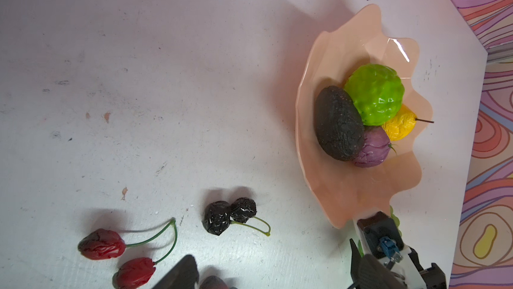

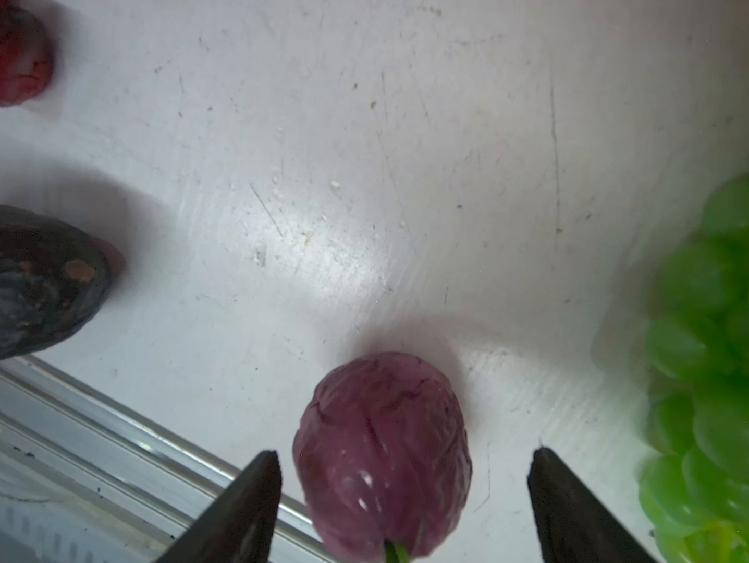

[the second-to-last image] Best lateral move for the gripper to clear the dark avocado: left.
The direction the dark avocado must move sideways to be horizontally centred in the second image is right.
